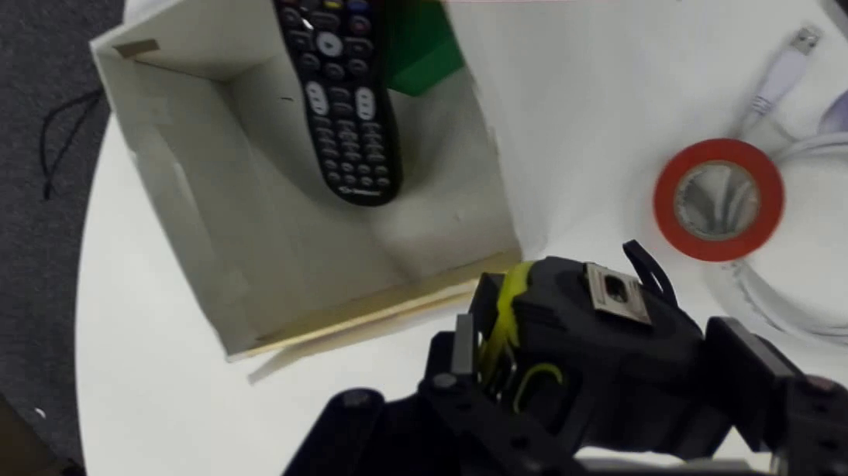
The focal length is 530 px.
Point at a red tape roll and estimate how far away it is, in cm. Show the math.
Position in the image: (715, 152)
Edges: (718, 138), (718, 261)
Size in pixels = 261 - 138 = 123 px
Physical size ~ 6.6 cm
Depth = focal length * physical size / size in pixels = 530 * 6.6 / 123 = 28.4 cm
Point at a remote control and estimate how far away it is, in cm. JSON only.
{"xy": [332, 28], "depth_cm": 24.1}
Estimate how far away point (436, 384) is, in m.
0.117
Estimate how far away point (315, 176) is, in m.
0.363
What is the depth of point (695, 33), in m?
0.299
